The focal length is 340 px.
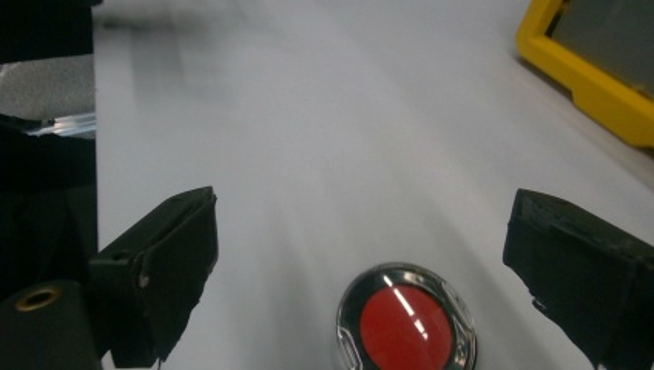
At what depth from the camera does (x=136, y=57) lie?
0.287m

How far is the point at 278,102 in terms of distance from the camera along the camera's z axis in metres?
0.254

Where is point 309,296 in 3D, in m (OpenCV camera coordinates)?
(-0.008, 0.055, 0.163)

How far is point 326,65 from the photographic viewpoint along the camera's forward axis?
287 millimetres

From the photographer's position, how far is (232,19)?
0.334 m

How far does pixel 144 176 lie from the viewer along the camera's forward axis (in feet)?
0.678

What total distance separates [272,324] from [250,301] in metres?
0.016

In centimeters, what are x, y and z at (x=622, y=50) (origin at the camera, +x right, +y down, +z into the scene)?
(20.7, -9.4, 23.3)

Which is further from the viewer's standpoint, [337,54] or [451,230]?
[337,54]

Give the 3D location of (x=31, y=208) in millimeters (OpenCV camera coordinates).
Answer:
(-211, 18, 238)

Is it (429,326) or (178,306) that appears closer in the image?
(178,306)

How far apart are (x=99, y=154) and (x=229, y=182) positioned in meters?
0.090

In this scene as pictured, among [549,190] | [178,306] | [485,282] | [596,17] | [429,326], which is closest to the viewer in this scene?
[178,306]

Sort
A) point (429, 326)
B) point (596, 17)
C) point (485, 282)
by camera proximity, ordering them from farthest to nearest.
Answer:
point (596, 17)
point (485, 282)
point (429, 326)

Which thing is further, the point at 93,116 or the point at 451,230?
the point at 93,116

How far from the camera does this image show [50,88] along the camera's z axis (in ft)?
3.904

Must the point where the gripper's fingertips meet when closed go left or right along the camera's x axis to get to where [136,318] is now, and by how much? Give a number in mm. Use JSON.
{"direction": "left", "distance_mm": 44}

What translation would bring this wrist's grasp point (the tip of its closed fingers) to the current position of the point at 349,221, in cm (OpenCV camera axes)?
(0.4, 1.4, 7.8)

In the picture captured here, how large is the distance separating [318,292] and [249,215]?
0.060 metres

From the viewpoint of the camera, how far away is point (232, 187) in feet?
0.667

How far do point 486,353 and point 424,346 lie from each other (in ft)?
0.101

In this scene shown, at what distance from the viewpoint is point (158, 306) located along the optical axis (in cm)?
6.6

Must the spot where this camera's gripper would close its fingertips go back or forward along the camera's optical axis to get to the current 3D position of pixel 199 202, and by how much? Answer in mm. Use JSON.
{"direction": "back", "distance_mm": 28}

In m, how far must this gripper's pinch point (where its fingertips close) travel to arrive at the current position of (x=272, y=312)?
0.078

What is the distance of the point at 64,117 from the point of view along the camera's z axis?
1.100 metres

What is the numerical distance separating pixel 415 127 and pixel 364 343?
154 millimetres
